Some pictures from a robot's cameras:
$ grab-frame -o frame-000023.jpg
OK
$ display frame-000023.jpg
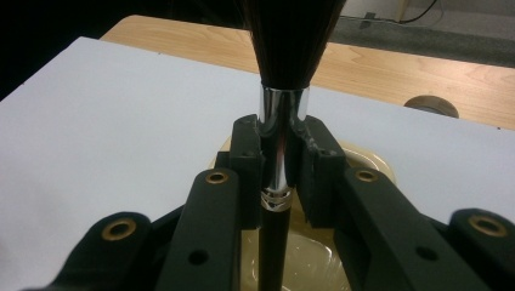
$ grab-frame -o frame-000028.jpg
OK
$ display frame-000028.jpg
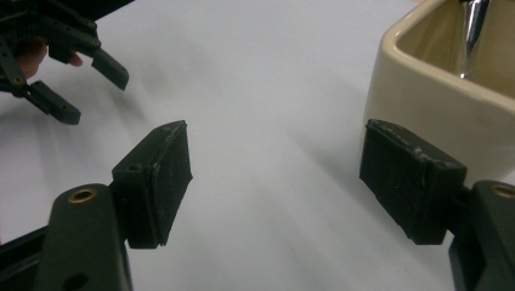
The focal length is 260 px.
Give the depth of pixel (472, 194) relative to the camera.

~70 mm

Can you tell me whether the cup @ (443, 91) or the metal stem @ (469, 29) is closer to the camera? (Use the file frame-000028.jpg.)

the cup

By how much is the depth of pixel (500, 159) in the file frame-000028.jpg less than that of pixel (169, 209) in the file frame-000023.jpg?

127 mm

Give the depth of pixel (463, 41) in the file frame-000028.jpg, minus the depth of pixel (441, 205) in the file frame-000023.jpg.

-33 mm

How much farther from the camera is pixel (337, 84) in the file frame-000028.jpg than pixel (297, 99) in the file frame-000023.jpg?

177 mm

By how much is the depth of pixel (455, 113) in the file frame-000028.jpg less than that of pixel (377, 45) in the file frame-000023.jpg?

1253 mm

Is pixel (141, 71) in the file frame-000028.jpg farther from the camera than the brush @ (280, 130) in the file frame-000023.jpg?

yes

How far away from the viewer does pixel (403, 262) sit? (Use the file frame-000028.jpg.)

~169 mm

